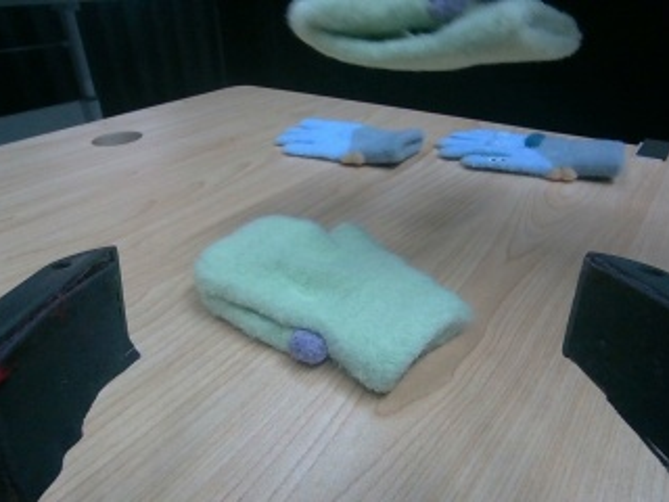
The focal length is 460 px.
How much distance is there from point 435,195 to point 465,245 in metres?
0.069

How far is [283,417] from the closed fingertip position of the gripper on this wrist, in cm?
7.1

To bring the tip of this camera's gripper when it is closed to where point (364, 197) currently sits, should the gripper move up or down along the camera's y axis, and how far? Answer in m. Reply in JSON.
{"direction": "up", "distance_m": 0.044}

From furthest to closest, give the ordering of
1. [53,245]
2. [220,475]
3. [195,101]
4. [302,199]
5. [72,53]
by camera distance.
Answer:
[72,53] > [195,101] > [302,199] > [53,245] > [220,475]

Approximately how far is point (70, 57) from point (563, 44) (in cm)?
167.8

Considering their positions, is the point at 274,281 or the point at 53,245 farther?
the point at 53,245

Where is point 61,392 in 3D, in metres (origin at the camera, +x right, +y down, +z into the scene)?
(-0.043, 0.022, 0.068)

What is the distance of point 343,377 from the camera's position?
175 millimetres

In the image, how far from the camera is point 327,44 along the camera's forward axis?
7.92 inches

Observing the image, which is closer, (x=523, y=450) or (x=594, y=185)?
(x=523, y=450)

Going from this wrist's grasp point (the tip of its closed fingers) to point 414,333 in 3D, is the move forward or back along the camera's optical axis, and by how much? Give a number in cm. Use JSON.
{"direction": "forward", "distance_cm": 5.7}

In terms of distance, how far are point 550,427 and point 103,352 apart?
14.5 centimetres

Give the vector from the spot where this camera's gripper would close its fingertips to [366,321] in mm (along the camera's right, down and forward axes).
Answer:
(11, 20, 63)

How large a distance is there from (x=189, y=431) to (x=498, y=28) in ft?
0.606

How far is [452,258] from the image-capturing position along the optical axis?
0.816 feet

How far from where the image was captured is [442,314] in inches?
7.17

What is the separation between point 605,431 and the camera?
0.513 feet

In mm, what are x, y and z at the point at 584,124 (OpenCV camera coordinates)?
(280, -142, 528)

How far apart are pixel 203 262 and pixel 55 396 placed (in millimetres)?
140

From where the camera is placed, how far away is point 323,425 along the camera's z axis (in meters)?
0.157

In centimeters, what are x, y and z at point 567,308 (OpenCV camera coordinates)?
(10.5, 2.6, 21.2)

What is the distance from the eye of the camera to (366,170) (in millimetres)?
359

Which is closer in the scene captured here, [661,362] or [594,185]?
[661,362]

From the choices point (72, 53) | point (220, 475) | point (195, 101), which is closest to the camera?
point (220, 475)

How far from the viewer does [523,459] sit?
147mm

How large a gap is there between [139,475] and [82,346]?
0.289ft

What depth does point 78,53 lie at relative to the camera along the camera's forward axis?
1.425 m
